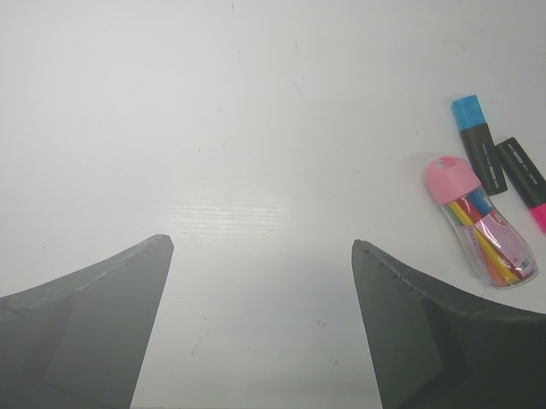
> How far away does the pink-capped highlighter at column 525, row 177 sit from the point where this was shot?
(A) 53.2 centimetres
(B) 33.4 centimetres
B
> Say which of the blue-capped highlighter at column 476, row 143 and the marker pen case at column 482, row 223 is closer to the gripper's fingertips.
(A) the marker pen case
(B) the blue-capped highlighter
A
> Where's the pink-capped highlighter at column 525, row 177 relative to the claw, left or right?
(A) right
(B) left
A
